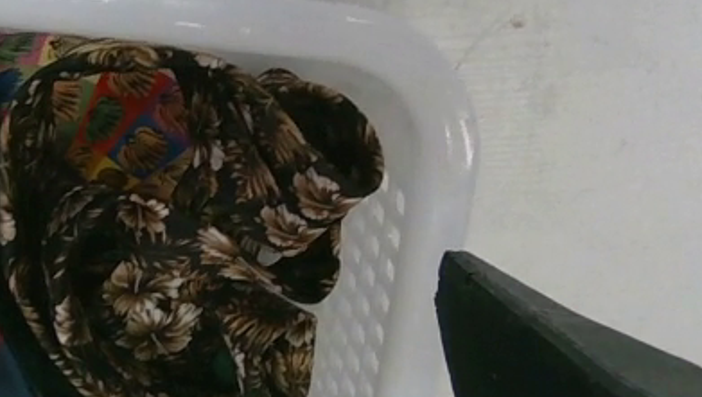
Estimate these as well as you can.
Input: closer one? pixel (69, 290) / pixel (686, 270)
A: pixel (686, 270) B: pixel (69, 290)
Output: B
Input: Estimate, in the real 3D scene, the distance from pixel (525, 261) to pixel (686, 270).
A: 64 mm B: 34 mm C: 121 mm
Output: A
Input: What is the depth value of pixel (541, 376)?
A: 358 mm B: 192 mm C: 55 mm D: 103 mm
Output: D
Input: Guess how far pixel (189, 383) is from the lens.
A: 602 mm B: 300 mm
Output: B
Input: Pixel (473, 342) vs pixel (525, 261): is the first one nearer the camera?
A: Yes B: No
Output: A
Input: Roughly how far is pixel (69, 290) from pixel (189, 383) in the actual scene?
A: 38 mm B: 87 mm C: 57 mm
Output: B
